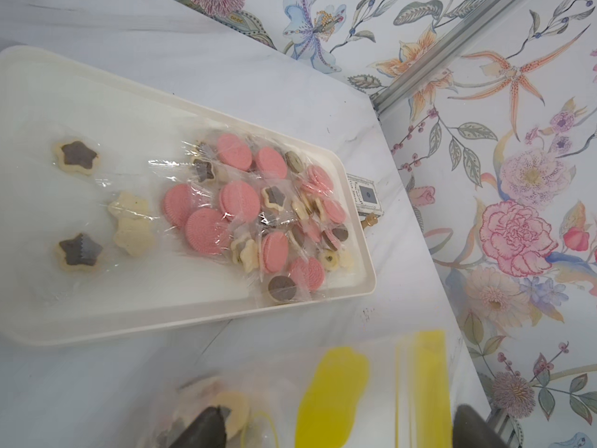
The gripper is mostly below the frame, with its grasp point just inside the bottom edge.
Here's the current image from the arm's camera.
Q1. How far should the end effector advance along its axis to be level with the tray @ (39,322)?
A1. about 10.5 cm

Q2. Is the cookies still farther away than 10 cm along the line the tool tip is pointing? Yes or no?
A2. yes

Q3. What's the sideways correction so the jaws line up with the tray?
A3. left by 20.1 cm

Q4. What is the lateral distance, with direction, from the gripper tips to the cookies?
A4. left by 10.4 cm

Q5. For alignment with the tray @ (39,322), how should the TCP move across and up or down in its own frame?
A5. left by 20.1 cm, down by 5.0 cm

